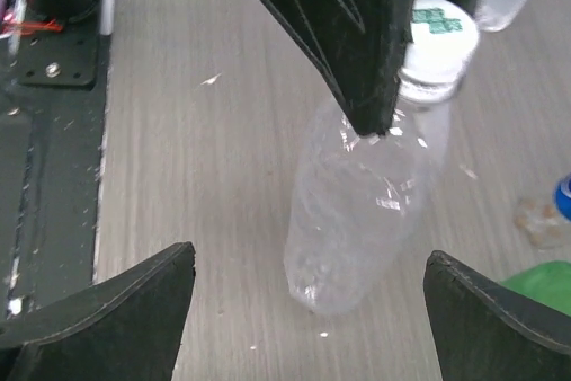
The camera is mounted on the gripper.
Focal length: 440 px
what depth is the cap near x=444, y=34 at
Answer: 140 mm from the camera.
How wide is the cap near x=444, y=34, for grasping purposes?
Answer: Around 20 mm, I'd say.
